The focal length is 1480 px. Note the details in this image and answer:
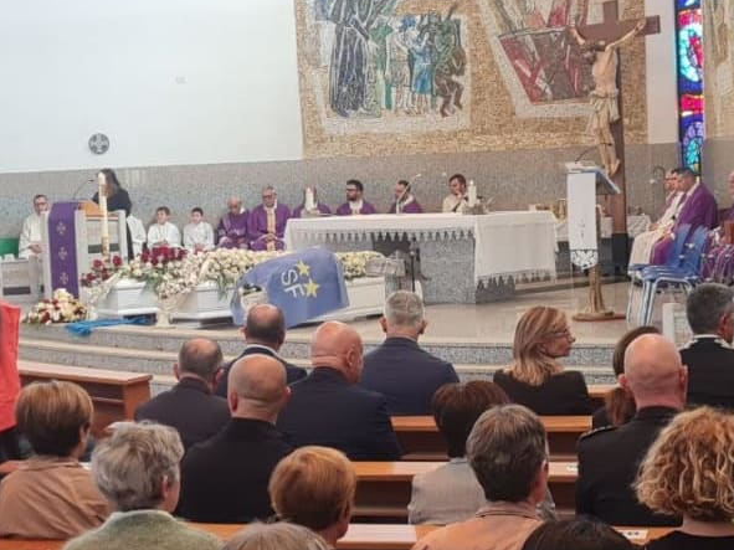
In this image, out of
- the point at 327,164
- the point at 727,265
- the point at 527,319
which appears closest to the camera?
the point at 527,319

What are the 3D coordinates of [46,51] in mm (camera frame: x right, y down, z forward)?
(-4021, -2803, 18718)

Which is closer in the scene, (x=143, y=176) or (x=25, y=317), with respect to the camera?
(x=25, y=317)

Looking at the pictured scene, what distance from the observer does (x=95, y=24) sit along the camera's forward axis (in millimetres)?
18720

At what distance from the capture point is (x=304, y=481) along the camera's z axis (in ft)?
10.8

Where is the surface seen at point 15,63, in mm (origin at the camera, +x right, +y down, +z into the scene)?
(-4410, -2647, 18719)

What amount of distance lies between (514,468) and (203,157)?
15682mm

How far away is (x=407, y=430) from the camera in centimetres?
594

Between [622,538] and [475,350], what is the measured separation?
8096 millimetres

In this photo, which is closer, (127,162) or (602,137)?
(602,137)

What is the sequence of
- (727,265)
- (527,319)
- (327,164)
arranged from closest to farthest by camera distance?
(527,319)
(727,265)
(327,164)

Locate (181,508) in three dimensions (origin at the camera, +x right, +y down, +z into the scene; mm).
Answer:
(-576, 727, 4599)

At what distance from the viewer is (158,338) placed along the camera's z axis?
12060 millimetres

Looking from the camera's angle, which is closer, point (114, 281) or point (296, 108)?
point (114, 281)

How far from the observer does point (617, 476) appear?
13.2 ft

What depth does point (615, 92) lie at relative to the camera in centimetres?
1383

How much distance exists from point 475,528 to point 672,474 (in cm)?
52

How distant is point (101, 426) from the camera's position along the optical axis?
336 inches

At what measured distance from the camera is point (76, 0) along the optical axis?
18732 millimetres

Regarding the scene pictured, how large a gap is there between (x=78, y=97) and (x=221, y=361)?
43.8ft

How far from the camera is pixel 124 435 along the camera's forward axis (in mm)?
3573

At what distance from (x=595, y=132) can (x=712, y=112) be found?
3001mm

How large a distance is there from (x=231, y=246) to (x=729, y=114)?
617 centimetres
